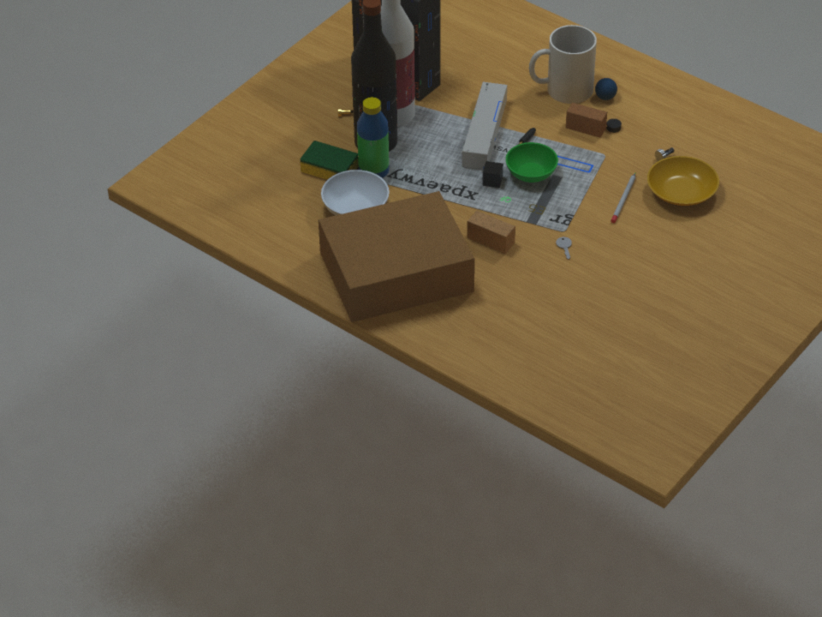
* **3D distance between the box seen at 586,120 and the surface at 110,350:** 140 centimeters
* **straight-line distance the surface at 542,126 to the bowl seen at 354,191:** 37 centimeters
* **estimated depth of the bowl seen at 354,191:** 362 centimeters
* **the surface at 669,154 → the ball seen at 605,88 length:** 18 centimeters
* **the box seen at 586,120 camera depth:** 370 centimeters
